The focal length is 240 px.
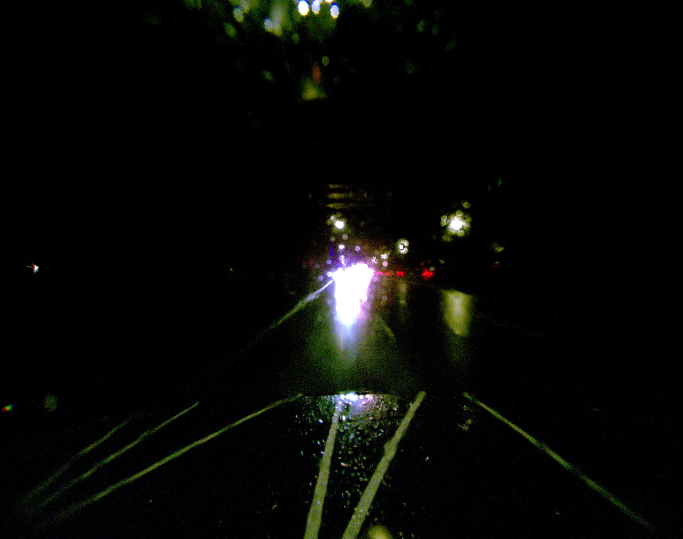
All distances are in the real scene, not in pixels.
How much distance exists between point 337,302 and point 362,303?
1253 mm

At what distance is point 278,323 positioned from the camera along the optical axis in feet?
23.0

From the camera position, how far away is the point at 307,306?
11.3 m

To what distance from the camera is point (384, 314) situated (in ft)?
29.3

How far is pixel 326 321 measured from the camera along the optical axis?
779 cm

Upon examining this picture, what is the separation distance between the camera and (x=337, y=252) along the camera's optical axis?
2328 inches

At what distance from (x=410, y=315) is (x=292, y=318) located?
419cm

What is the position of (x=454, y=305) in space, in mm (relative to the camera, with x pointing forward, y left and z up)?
(10328, -4828, -1427)

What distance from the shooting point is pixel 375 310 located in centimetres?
973

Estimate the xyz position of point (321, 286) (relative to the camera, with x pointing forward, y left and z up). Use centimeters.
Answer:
(2170, 194, -131)

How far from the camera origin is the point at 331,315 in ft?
28.7

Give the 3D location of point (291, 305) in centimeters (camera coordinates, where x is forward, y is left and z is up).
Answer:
(1009, 218, -140)

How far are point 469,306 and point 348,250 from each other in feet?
159

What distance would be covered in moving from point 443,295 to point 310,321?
376 inches

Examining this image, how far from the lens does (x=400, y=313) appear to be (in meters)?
9.09

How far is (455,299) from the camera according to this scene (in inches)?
478
